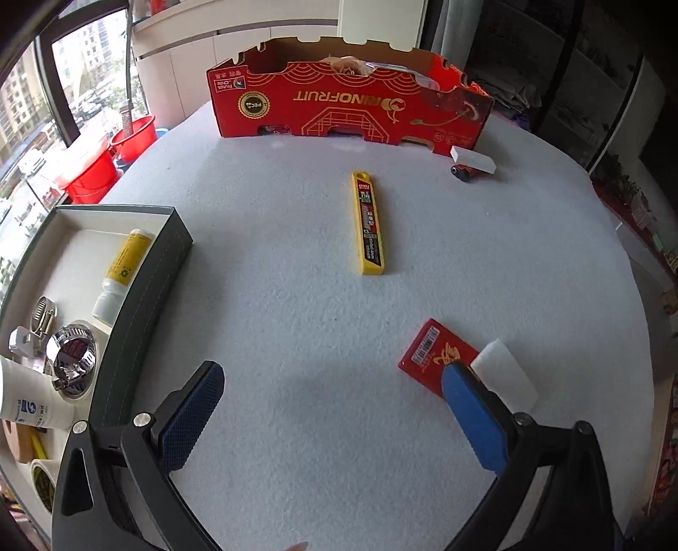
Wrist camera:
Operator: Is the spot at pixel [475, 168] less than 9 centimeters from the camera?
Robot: no
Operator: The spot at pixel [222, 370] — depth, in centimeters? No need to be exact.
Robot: 11 centimeters
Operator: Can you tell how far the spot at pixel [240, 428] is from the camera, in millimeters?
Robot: 117 millimeters
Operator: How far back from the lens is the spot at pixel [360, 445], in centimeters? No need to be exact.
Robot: 12 centimeters
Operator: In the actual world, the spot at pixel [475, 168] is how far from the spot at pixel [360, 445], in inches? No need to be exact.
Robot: 11 inches
